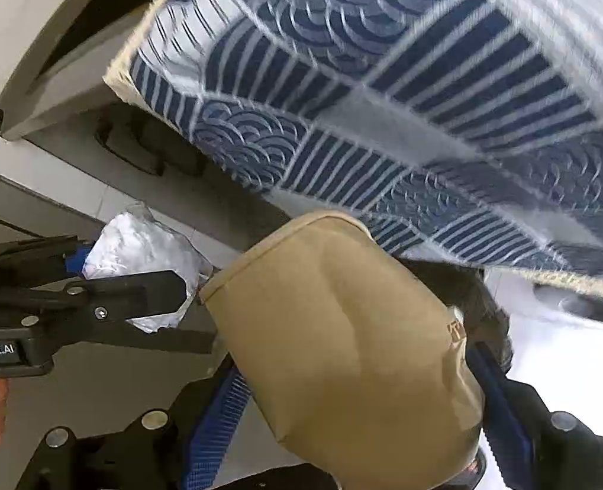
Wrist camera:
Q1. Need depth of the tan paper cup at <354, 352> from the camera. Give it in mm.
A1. About 88 millimeters.

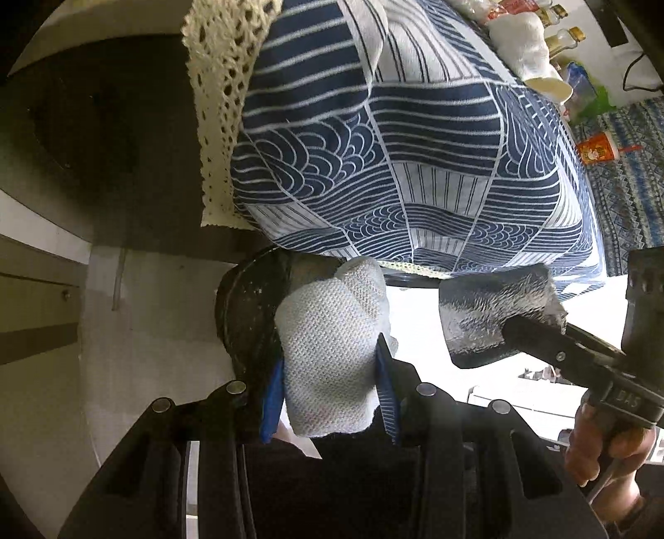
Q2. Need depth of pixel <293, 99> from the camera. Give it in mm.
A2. About 90 millimeters.

